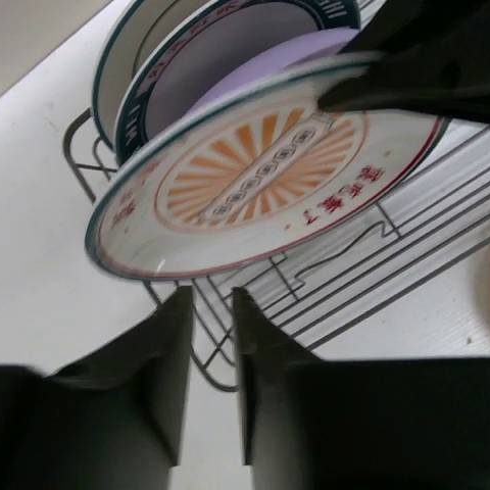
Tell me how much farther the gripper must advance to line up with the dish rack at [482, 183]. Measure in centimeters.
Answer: 19 centimeters
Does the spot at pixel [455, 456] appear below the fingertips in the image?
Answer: yes
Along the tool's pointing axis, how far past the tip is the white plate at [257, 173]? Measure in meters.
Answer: 0.09 meters
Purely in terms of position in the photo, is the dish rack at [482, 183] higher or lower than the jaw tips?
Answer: higher
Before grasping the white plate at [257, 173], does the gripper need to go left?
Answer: no
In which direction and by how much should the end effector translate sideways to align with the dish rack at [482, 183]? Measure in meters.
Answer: right 0.24 meters
